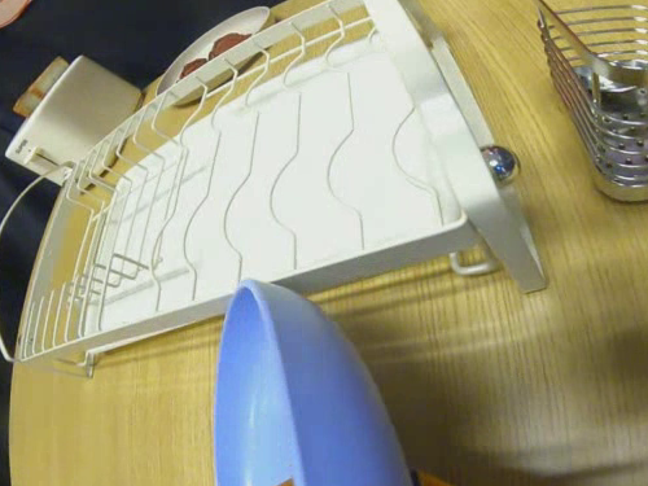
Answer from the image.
Euclidean distance the dish rack @ (266, 187) to the spot at (4, 292) - 93.6 centimeters
viewer distance to the spot at (4, 292) - 83.4 centimeters
farthest of the dish rack @ (266, 187) and the spot at (604, 274) - the dish rack @ (266, 187)
measured depth of the spot at (312, 139) - 30.0 centimeters
